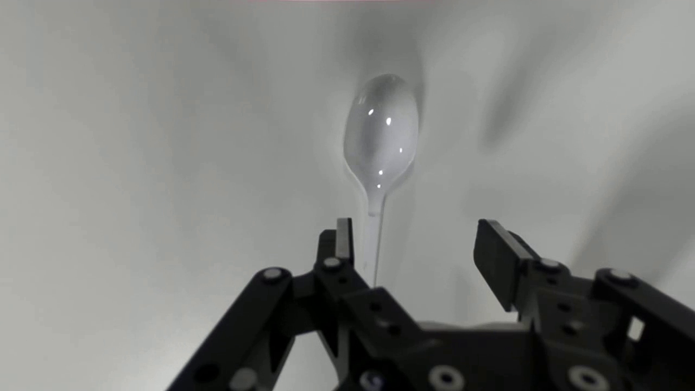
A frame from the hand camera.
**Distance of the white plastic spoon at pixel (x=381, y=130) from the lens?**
184 mm.

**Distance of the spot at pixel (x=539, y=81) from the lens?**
187 mm.

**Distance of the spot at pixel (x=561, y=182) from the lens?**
203 mm.

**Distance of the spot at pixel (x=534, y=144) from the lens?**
196 mm.

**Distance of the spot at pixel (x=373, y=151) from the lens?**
188 mm.

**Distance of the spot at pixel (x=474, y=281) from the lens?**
214 mm.

